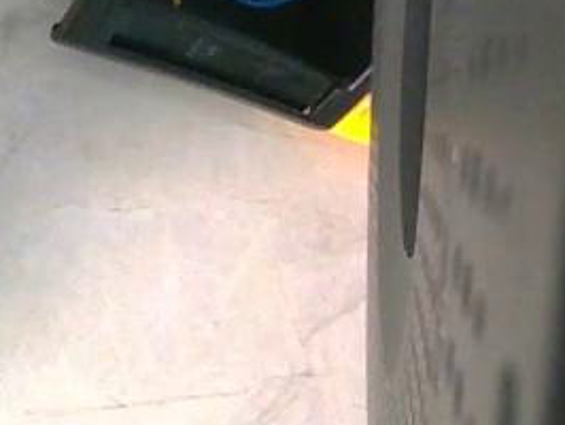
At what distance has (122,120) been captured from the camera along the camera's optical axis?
1.132ft

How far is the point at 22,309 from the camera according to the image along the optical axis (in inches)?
12.90

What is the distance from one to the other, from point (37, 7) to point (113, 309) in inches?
4.61

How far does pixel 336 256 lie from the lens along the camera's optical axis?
414 millimetres

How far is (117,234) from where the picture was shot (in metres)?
0.347

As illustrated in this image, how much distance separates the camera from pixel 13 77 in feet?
1.049

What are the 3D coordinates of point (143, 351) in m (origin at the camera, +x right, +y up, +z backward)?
(-0.056, -0.058, -0.357)

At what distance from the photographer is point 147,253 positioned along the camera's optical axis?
35.5cm

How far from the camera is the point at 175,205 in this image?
0.361 meters

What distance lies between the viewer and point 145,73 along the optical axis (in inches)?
13.74

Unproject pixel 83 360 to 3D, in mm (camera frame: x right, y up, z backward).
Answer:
(-77, -59, -343)

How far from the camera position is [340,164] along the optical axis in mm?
411

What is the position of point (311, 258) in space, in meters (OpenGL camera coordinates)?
(0.015, -0.022, -0.405)
